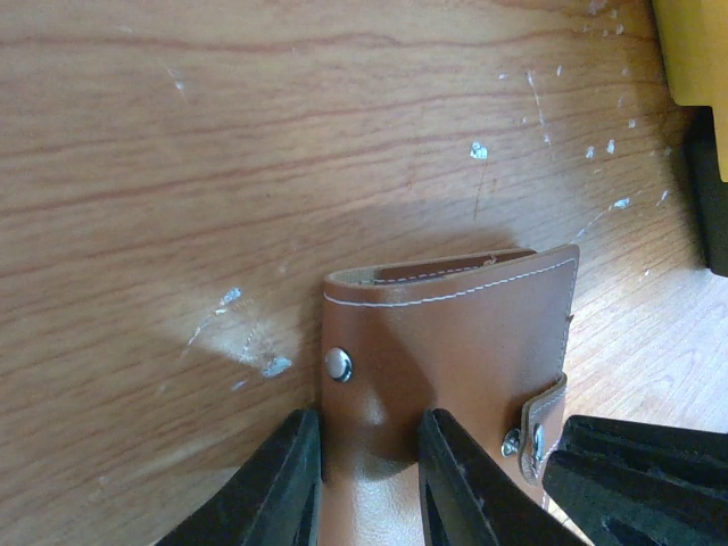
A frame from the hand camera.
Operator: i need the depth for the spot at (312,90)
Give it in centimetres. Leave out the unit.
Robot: 7.8
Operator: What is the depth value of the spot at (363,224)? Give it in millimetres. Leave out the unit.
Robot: 92
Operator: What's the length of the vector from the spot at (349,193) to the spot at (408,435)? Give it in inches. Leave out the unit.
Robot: 2.0
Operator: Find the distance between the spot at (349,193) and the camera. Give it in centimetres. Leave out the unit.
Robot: 8.8
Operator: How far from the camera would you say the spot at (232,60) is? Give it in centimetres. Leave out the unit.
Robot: 6.9
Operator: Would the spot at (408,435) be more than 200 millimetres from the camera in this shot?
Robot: No
